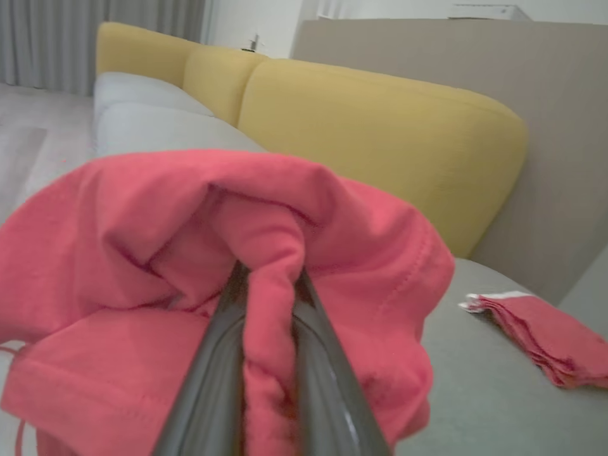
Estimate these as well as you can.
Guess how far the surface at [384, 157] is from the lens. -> About 0.786 m.
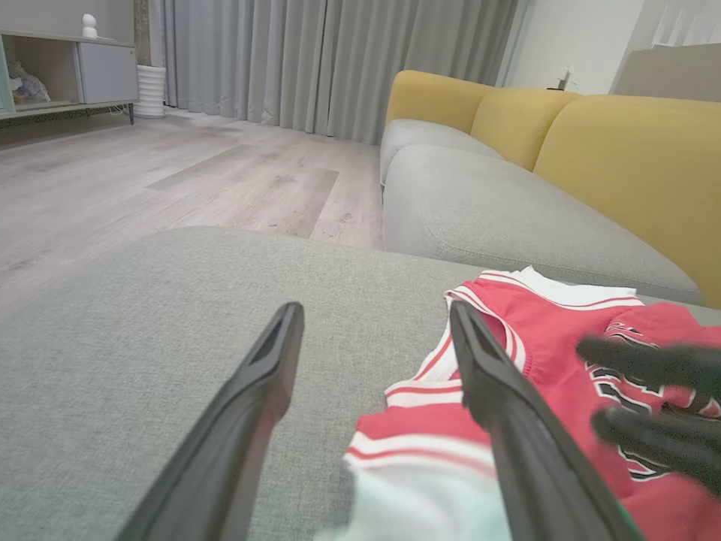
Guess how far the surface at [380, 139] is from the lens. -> About 3.492 m.
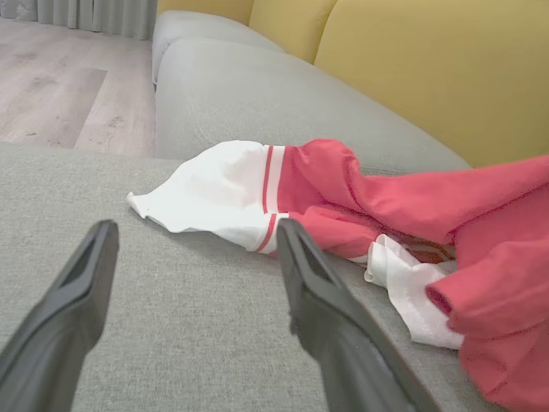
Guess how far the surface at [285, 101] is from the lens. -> About 0.802 m.
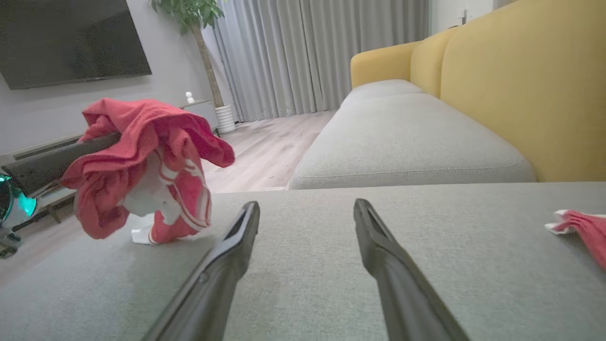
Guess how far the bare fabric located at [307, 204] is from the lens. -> About 0.374 m.
